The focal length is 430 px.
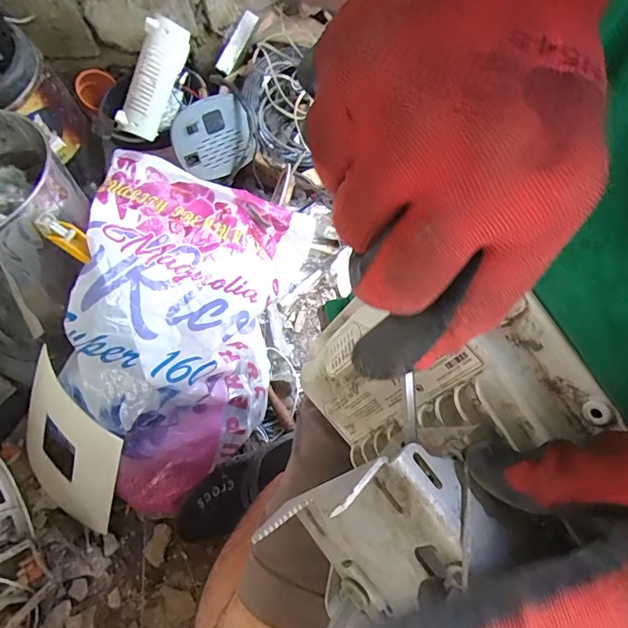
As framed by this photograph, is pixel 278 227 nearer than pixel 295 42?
Yes

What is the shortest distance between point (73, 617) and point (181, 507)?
224mm

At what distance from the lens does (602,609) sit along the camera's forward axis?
0.363 feet

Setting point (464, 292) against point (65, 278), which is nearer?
point (464, 292)

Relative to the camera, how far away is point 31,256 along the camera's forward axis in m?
0.64

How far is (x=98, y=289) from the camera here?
0.59 metres

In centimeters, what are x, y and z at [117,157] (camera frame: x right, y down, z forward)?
(-33.1, -26.4, 72.0)

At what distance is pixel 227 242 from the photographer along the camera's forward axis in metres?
0.73

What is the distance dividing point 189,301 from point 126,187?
222mm

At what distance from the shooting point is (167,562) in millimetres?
712

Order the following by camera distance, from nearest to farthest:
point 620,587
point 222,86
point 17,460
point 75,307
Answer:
1. point 620,587
2. point 75,307
3. point 17,460
4. point 222,86

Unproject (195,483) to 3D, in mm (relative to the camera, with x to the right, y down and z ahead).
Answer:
(-198, 283, 713)

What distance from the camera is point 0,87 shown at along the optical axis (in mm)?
743

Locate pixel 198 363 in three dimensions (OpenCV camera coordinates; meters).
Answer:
(-0.165, 0.071, 0.613)

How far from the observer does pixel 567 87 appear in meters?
0.11

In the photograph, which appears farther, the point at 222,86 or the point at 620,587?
the point at 222,86

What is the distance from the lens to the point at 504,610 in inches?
4.52

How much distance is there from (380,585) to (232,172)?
857mm

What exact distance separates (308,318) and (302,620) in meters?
0.67

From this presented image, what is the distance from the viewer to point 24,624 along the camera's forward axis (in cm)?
63.3

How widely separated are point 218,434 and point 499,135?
65.8 centimetres

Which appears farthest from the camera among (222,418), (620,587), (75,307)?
(222,418)

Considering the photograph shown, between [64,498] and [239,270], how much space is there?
49.1cm
